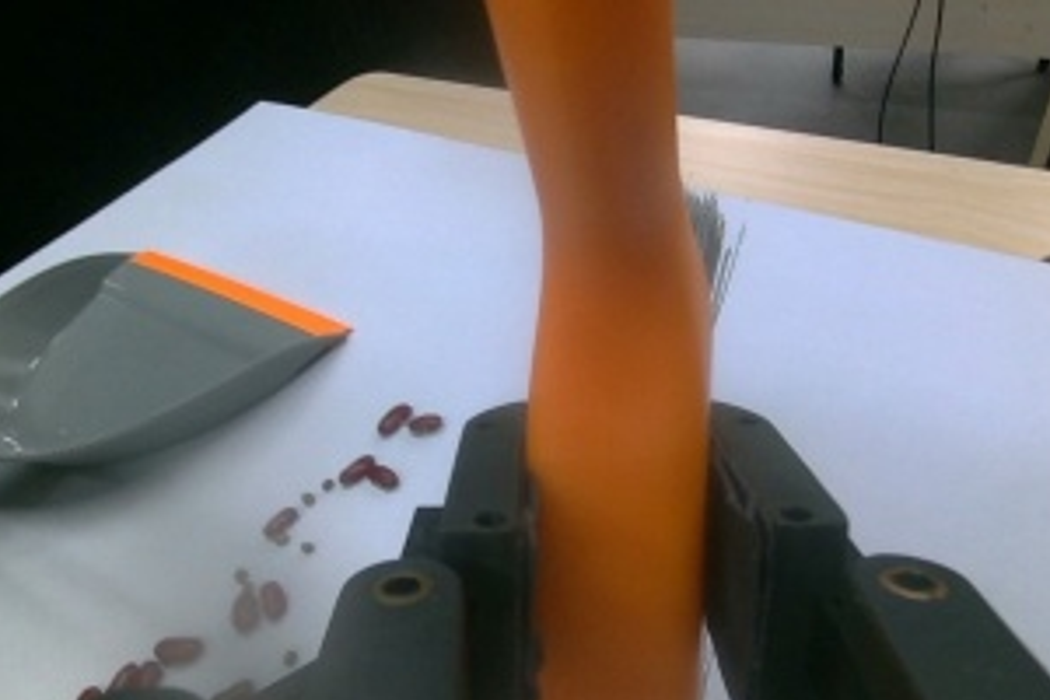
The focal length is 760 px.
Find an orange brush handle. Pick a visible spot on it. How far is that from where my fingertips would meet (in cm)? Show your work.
Where the fingertips would meet: at (600, 476), depth ~ 11.2 cm
Orange brush handle: at (617, 414), depth ~ 8.6 cm
Forward = object depth - fingertip depth = 8.6 - 11.2 = -2.6 cm
Right of the fingertips ~ 0.0 cm
Down from the fingertips ~ -0.9 cm
Total distance = sqrt(forward**2 + right**2 + down**2) = sqrt((-2.6)**2 + 0.0**2 + (-0.9)**2) = 2.8 cm
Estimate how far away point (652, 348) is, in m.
0.087
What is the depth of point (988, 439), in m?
0.260
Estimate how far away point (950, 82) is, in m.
1.609
